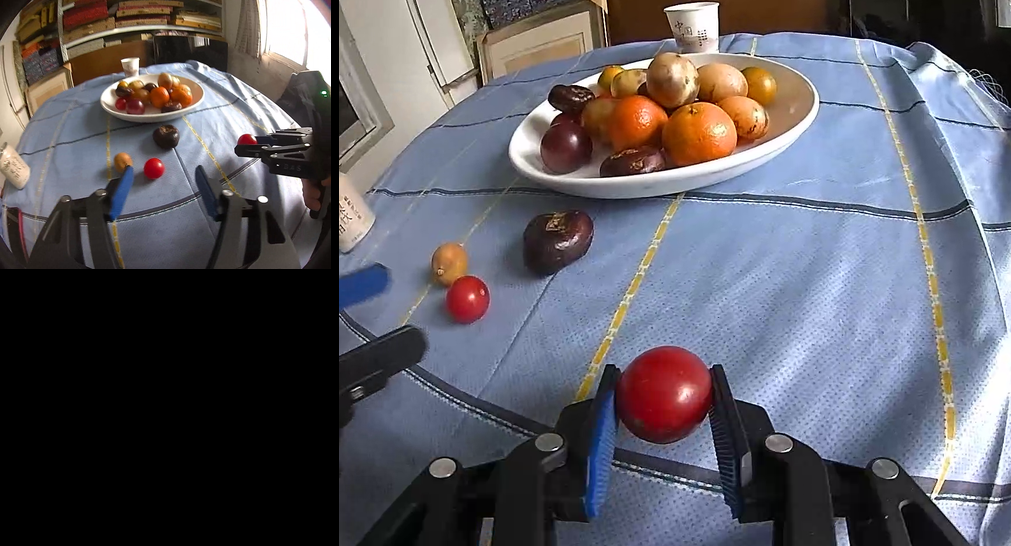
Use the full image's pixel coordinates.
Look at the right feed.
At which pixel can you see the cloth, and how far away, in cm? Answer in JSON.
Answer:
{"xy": [809, 284], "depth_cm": 17.2}

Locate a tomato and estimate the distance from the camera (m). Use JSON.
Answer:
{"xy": [664, 393], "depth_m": 0.099}

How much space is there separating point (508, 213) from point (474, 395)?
0.152 meters

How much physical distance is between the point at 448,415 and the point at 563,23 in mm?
1454

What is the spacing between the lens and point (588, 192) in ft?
0.683

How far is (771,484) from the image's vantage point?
6.7 cm

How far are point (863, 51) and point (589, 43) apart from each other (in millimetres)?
1092

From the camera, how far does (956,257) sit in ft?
0.512

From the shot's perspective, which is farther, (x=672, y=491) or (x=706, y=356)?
(x=706, y=356)

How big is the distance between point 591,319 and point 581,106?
7.47 inches

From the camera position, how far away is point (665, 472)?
12.4cm

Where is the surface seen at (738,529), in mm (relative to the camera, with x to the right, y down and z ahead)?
(24, 93, 105)

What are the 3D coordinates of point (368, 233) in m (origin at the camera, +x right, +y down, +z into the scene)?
(-0.368, -0.051, 0.313)

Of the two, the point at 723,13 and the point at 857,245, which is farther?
the point at 723,13

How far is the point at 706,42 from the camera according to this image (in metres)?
0.407

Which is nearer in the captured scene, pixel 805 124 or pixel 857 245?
pixel 857 245

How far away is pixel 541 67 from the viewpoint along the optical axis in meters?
0.589

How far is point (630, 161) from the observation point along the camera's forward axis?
209 millimetres

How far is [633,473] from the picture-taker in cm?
12.5
